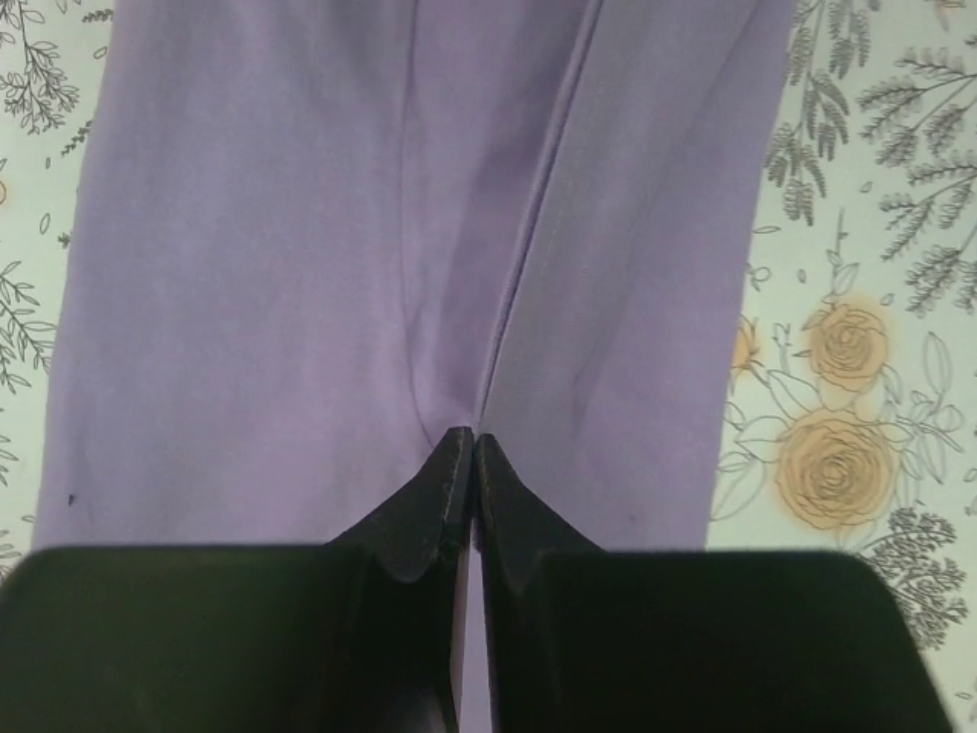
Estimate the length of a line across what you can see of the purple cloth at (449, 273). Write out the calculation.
True span ≈ 20.5 cm
Endpoints: (70, 272), (743, 274)
Apparent span = √((743 − 70)² + (274 − 272)²) = 673 px
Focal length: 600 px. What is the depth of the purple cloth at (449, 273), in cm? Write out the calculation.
Depth = focal length × true span ÷ apparent span = 600 × 20.5 ÷ 673 = 18.3 cm
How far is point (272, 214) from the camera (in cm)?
17.6
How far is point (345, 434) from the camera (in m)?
0.18
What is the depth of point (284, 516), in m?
0.18
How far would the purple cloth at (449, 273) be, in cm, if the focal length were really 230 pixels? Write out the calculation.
Depth = focal length × true span ÷ apparent span = 230 × 20.5 ÷ 673 = 7.0 cm
